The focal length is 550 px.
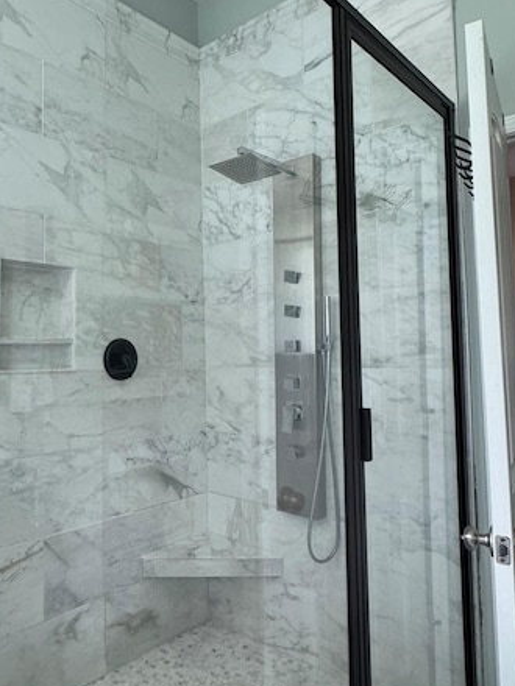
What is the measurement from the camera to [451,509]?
1.84 meters

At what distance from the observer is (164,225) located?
102 cm

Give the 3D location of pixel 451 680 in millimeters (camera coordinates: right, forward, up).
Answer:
(575, 1809, -1028)

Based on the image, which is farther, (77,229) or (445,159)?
(445,159)

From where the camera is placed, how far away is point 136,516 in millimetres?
1003

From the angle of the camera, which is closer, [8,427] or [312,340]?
[8,427]

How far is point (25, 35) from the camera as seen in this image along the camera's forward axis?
83cm

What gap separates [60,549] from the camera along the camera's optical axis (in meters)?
0.89

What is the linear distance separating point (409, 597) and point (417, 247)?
1.02m

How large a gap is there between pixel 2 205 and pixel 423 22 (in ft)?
5.73

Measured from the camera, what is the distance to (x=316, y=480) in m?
1.31

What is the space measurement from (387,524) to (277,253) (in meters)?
0.79

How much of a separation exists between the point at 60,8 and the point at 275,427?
908 mm

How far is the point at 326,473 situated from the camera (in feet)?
4.34

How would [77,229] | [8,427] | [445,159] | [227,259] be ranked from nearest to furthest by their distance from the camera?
[8,427] < [77,229] < [227,259] < [445,159]

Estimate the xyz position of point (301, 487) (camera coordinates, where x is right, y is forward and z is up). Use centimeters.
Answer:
(9, 129, -33)

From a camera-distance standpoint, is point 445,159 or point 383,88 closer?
point 383,88

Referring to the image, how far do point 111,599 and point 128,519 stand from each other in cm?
14

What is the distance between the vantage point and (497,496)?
1157 mm

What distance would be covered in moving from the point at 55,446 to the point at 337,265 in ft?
2.69

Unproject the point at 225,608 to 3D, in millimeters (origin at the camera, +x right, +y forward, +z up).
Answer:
(-73, 1144, -542)

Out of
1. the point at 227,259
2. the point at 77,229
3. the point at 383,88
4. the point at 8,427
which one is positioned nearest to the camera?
the point at 8,427

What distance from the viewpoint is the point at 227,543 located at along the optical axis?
1155 mm
